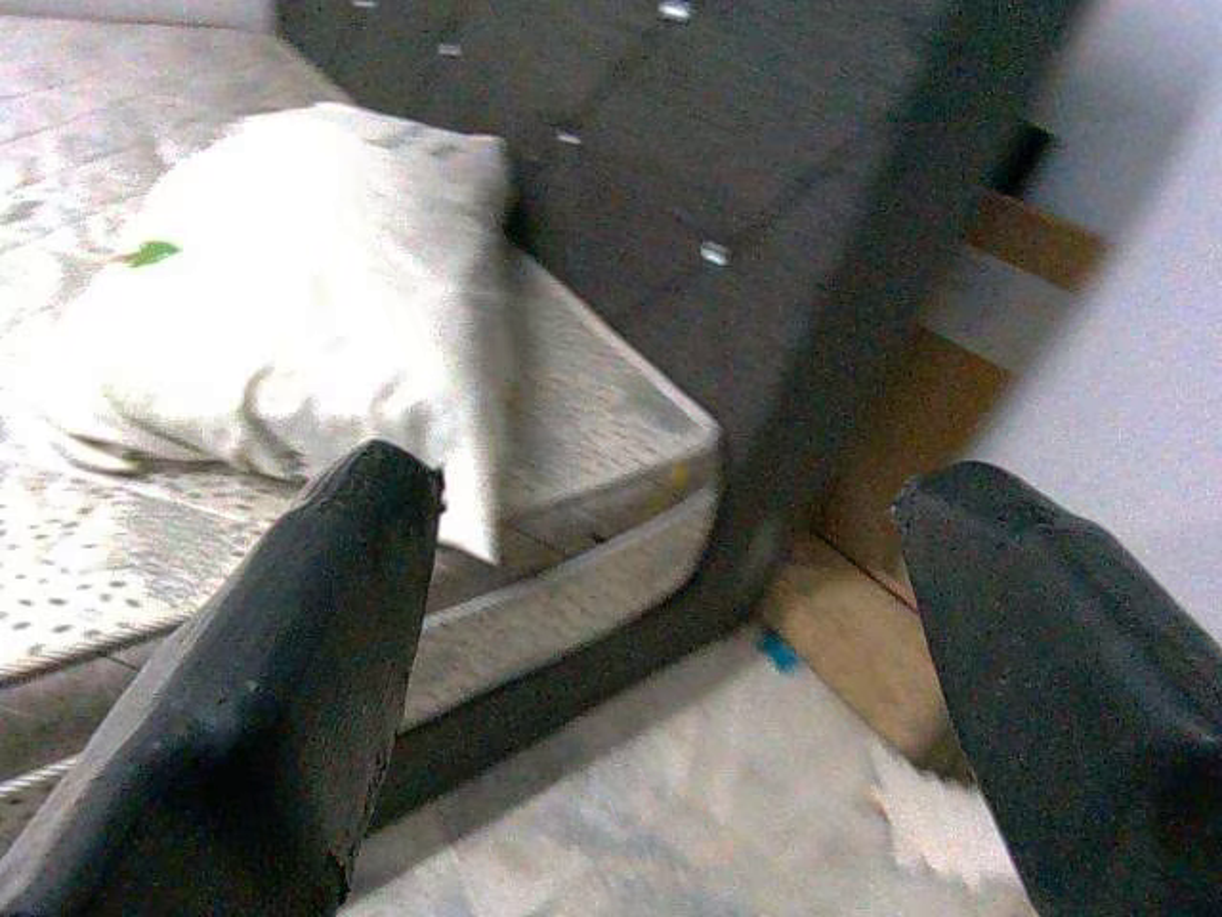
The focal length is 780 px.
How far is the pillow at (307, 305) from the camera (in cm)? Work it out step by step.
True span: about 31.9 cm
Edges: (115, 260), (510, 353)
Apparent span = sqrt((510 - 115)^2 + (353 - 260)^2) = 406 px
Depth = focal length * true span / apparent span = 780 * 31.9 / 406 = 61.3 cm
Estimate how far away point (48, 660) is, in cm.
48.8
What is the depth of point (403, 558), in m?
0.09
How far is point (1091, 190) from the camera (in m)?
0.89
